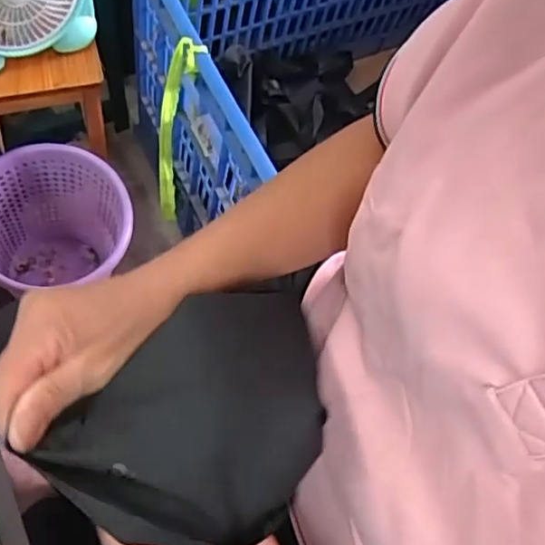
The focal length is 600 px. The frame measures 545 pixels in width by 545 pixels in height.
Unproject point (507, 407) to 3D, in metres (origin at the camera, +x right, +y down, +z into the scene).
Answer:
(0.085, 0.053, 0.249)

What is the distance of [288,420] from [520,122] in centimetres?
15.2

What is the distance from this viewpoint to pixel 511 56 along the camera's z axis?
0.255 meters

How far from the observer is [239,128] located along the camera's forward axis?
0.845 metres

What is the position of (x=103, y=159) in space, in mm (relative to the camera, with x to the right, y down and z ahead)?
(-291, -189, 996)

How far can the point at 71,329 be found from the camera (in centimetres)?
28.6

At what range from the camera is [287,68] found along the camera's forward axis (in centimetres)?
130.5

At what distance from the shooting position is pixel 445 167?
278 millimetres

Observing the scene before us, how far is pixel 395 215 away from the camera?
0.301m

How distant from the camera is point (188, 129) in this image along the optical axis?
3.480ft

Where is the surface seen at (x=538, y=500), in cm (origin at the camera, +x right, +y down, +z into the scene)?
(9.4, 8.6, 24.1)

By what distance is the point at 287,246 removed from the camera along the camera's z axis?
16.12 inches

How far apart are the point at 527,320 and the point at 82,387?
19.8cm

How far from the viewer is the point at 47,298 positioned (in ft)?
0.961

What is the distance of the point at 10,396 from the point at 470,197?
0.224 m
